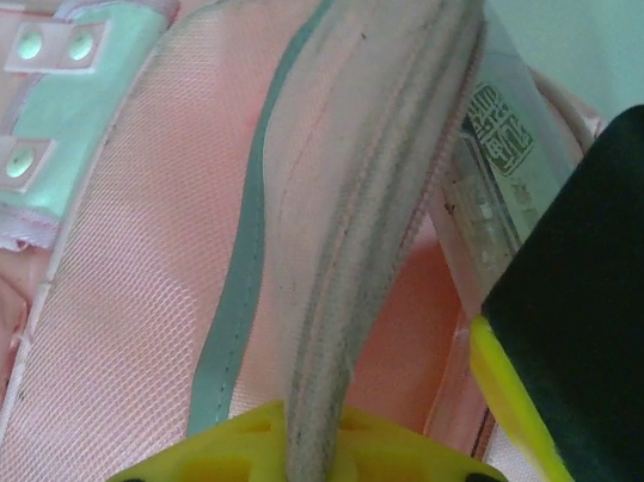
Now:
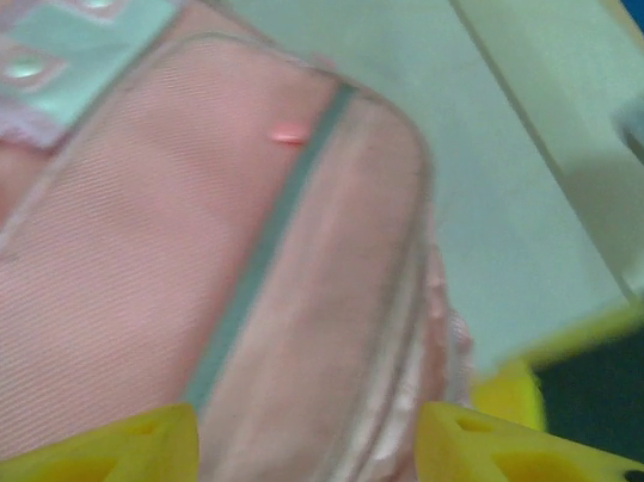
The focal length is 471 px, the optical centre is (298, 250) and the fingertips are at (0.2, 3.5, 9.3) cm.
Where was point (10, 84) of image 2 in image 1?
[12, 187]
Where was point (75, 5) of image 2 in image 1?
[64, 65]
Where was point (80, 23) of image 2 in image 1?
[67, 85]
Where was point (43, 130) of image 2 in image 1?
[43, 228]
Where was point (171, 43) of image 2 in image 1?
[152, 56]
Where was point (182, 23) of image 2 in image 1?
[172, 23]
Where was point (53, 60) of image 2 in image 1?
[43, 143]
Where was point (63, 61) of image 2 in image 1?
[52, 139]
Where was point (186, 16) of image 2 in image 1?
[177, 11]
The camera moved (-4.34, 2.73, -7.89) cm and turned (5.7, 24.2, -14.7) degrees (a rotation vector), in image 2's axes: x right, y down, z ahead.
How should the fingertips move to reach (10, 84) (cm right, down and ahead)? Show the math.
Same point in image 1: (12, 187)
Lens distortion: small
With the camera's turn undone = (12, 187) rotated by (-5.7, -24.2, 14.7) degrees = (-332, 80)
Parallax in x = -332 - 10 = -342 px
Pixels from centre = -332 - 298 = -630 px
Depth = (focal length × move right - pixels from centre × move ahead) / parallax = (471 × (-4.34) - (-630) × (-7.89)) / (-342) = (-2044.14 - 4970.7) / (-342) = -7014.84 / (-342) = 20.5 cm
Right of the camera ≈ -12.7 cm
Down from the camera ≈ -7.3 cm
From the fingertips = (right, down, depth) - fingertips = (-12.7, -7.3, 20.5) - (0.2, 3.5, 9.3) = (-12.9, -10.8, 11.2) cm
Between the fingers? no
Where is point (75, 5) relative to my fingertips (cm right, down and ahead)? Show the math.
Same point in image 1: (64, 65)
Lens distortion: small
With the camera's turn undone = (64, 65) rotated by (-5.7, -24.2, 14.7) degrees = (-170, -36)
Parallax in x = -170 - 75 = -245 px
Pixels from centre = -170 - 298 = -468 px
Depth = (focal length × move right - pixels from centre × move ahead) / parallax = (471 × (-4.34) - (-468) × (-7.89)) / (-245) = (-2044.14 - 3692.52) / (-245) = -5736.66 / (-245) = 23.4 cm
Right of the camera ≈ -11.2 cm
Down from the camera ≈ -12.3 cm
From the fingertips = (right, down, depth) - fingertips = (-11.2, -12.3, 23.4) - (0.2, 3.5, 9.3) = (-11.4, -15.8, 14.1) cm
Between the fingers? no
